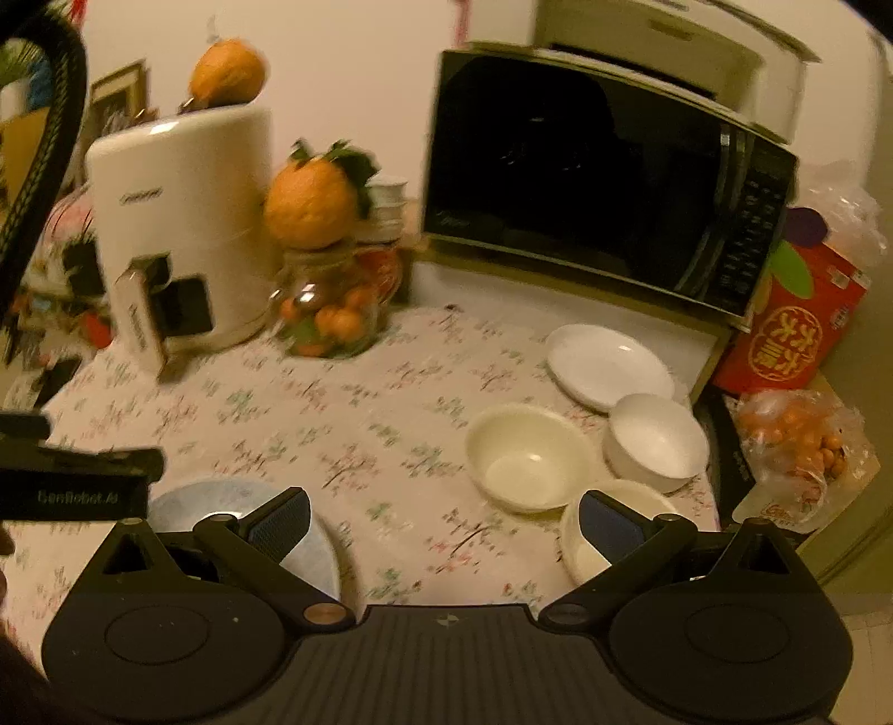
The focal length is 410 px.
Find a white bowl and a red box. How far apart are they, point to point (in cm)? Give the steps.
White bowl: pixel (531, 459), depth ≈ 37.6 cm
Red box: pixel (792, 353), depth ≈ 57.3 cm
Gap across the image ≈ 57.8 cm
Depth gap = 57.3 - 37.6 = 19.7 cm
Total distance = √(gap across the image² + depth gap²) = √(57.8² + 19.7²) = 61.1 cm
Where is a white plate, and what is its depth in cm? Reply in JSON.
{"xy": [596, 363], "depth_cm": 52.8}
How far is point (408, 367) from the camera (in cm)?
47.1
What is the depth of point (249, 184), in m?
0.38
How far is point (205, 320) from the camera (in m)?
0.41
